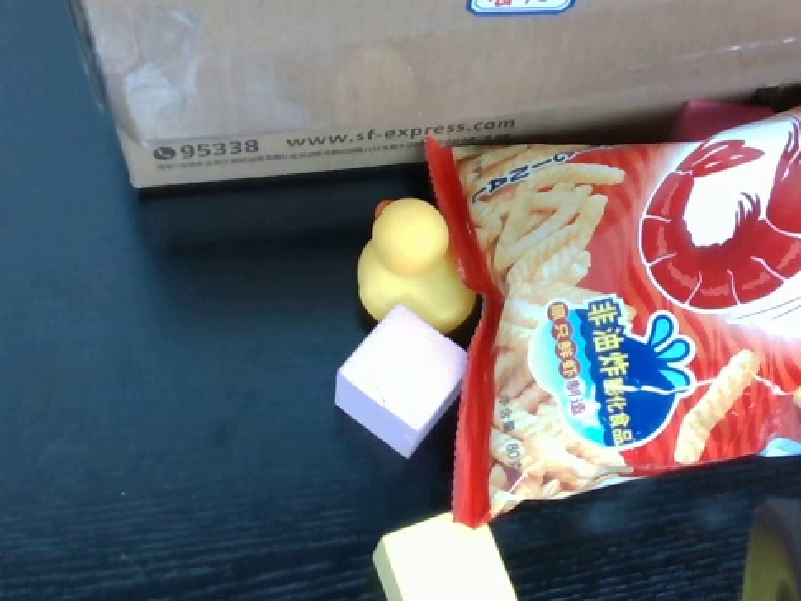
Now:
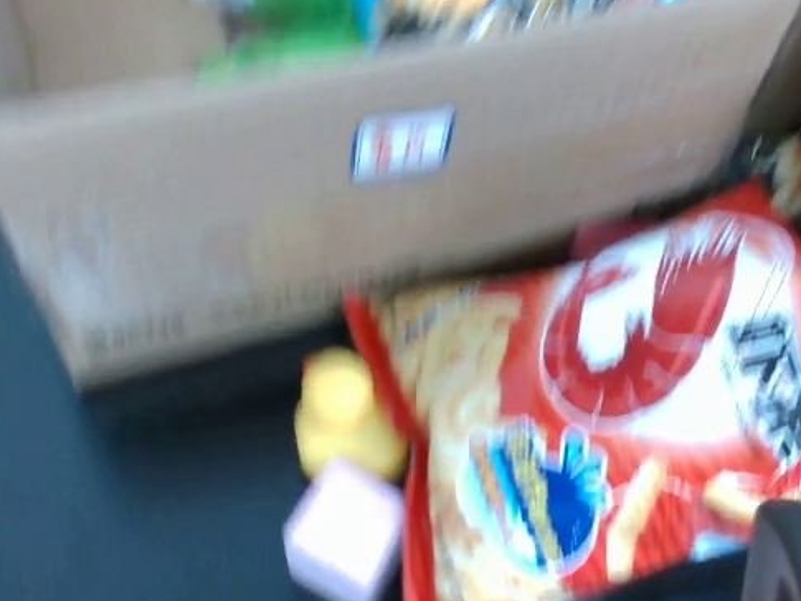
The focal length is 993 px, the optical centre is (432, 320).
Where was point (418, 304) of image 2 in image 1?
[507, 161]
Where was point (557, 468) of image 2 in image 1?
[641, 347]
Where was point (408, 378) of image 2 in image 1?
[488, 235]
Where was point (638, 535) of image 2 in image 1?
[714, 426]
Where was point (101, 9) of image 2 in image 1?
out of view
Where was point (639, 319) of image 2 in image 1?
[754, 206]
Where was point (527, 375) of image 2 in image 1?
[620, 249]
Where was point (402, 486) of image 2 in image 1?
[465, 342]
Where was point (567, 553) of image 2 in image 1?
[636, 432]
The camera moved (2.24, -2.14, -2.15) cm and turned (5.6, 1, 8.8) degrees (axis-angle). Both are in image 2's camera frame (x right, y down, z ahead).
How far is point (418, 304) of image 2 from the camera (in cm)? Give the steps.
Same point in image 1: (507, 161)
Lens distortion: small
Corrected for the turn = (507, 161) rotated by (-5.6, -1, -8.8) degrees = (471, 251)
Shift in x = 471 - 418 = 53 px
Pixels from centre = 471 - 432 = 39 px
Depth = (focal length * move right - pixels from centre * move ahead) / shift = (993 * 2.24 - 39 * (-2.15)) / 53 = (2224.32 - (-83.85)) / 53 = 2308.17 / 53 = 43.6 cm
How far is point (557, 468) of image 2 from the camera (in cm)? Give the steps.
Same point in image 1: (641, 347)
Lens distortion: small
Corrected for the turn = (641, 347) rotated by (-5.6, -1, -8.8) degrees = (633, 413)
Shift in x = 633 - 557 = 76 px
Pixels from centre = 633 - 432 = 201 px
Depth = (focal length * move right - pixels from centre * move ahead) / shift = (993 * 2.24 - 201 * (-2.15)) / 76 = (2224.32 - (-432.15)) / 76 = 2656.47 / 76 = 35.0 cm
